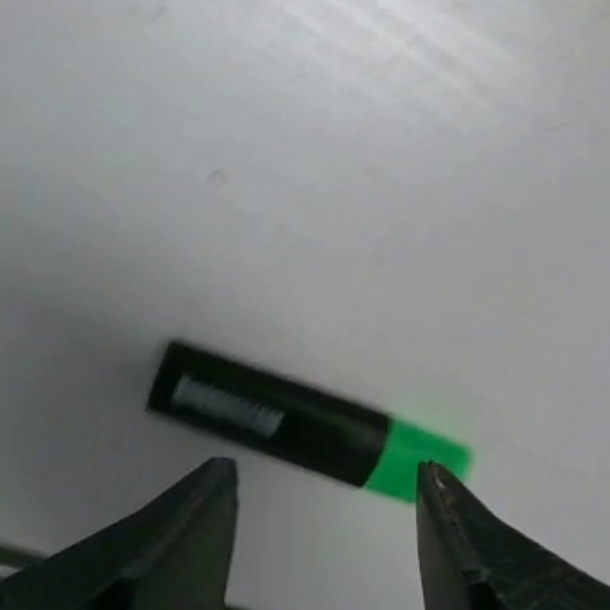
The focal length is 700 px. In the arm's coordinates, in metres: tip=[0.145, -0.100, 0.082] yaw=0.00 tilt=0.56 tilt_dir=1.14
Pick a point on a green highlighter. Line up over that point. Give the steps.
Green highlighter: pixel (335, 436)
Spot straight below the gripper: (270, 354)
Offset right in the image ≈ 0.017 m
Offset up in the image ≈ -0.024 m
Image right, in the arm's axes = (cos(yaw), sin(yaw)) = (cos(0.00), sin(0.00)) = (1.000, 0.000)
Image up, in the arm's axes = (-sin(yaw), cos(yaw)) = (0.000, 1.000)
Move = offset right × image right + offset up × image up = 0.017 × (1.000, 0.000) + (-0.024) × (0.000, 1.000) = (0.017, -0.024) m
Target = tip + move = (0.145, -0.100) + (0.017, -0.024) = (0.162, -0.124) m
Length of the move = √(0.017² + (-0.024)²) = 0.029 m
Already lined up (within 0.02 m)? 0.029 ≥ 0.02, so no
